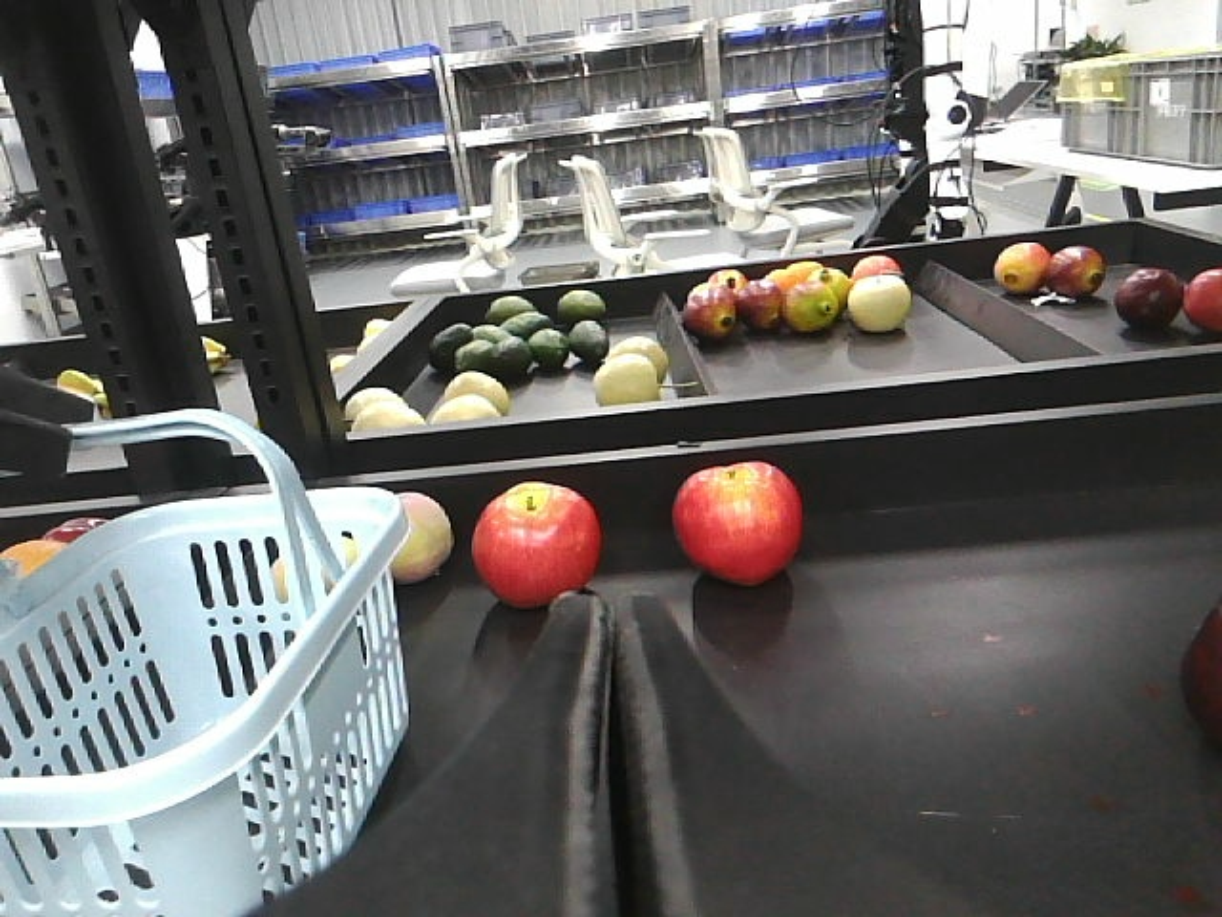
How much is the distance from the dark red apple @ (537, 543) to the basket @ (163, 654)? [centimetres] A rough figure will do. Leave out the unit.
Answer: 25
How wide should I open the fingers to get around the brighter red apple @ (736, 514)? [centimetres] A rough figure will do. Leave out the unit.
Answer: 10
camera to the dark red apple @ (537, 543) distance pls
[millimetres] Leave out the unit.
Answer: 686
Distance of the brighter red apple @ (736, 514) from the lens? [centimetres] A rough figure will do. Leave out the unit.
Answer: 68
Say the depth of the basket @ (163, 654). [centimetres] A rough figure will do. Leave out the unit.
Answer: 60
